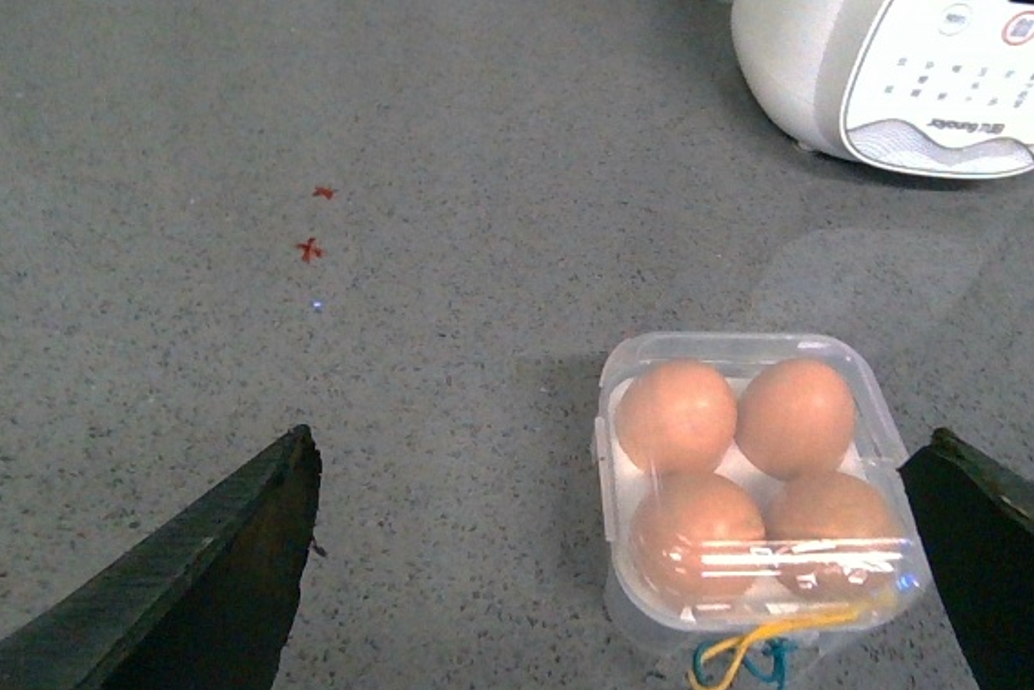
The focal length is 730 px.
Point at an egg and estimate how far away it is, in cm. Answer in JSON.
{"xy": [678, 410], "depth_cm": 24.4}
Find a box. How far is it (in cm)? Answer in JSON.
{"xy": [636, 610], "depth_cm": 22.6}
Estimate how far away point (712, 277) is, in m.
0.38
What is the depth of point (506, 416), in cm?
30.5
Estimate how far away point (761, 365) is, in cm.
27.1
